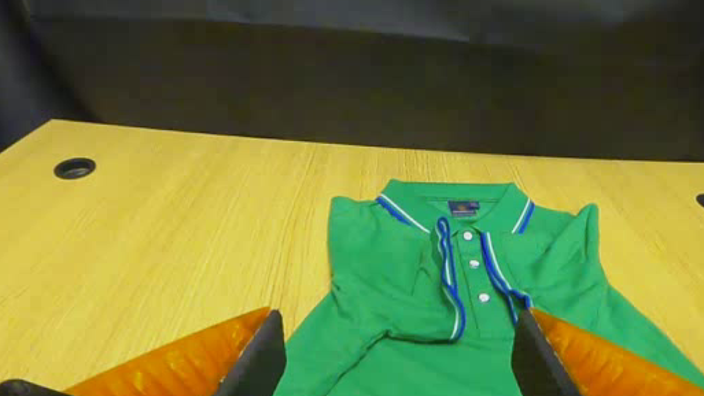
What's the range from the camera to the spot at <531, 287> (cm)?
Depth: 37.0 centimeters.
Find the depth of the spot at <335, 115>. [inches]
That's 21.5 inches.
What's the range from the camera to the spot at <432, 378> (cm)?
The camera is 27.7 centimeters from the spot at <432, 378>.
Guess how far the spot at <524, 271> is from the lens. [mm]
I'd say 390 millimeters.
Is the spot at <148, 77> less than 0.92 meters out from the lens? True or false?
True
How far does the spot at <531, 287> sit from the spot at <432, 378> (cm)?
Just about 15.1 centimeters.
